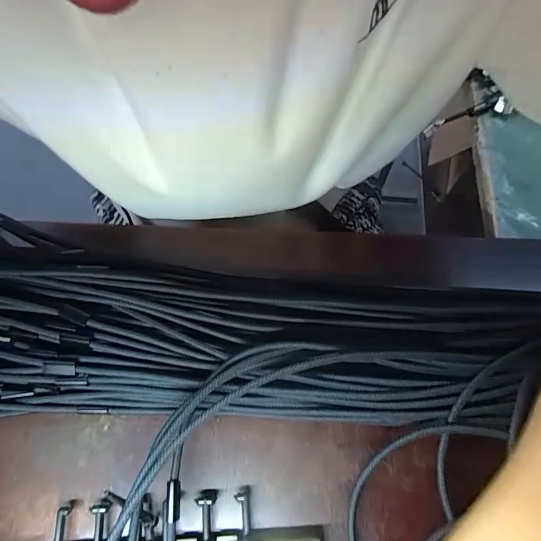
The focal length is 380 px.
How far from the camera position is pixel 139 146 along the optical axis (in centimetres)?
21.1

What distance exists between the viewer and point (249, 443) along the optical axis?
8.68 inches

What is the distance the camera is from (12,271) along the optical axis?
234 mm

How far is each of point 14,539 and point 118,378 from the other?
0.353ft

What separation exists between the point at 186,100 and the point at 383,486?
0.23 meters

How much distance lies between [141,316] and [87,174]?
0.311 feet

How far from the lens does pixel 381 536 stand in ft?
0.66

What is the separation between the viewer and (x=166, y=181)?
0.771ft

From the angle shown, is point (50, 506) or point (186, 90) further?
point (50, 506)

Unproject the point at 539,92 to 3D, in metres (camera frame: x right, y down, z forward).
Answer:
(0.110, -0.072, 0.176)

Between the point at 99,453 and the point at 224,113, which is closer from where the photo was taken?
the point at 224,113

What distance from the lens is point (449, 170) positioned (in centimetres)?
86.4

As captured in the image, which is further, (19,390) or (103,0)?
(19,390)

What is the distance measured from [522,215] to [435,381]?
217 millimetres

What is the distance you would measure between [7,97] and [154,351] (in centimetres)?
15.2

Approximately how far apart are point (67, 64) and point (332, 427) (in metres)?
0.24

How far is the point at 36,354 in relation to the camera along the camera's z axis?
0.21 metres

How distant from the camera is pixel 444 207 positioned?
0.80 metres

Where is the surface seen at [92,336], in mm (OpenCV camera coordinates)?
(-111, 41, 223)

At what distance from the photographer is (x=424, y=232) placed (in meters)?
0.81

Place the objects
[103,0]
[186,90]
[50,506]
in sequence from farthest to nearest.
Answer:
[50,506], [186,90], [103,0]

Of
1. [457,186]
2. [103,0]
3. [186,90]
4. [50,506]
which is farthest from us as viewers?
[457,186]

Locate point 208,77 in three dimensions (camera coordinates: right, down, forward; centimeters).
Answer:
(-2.8, -8.2, 17.3)
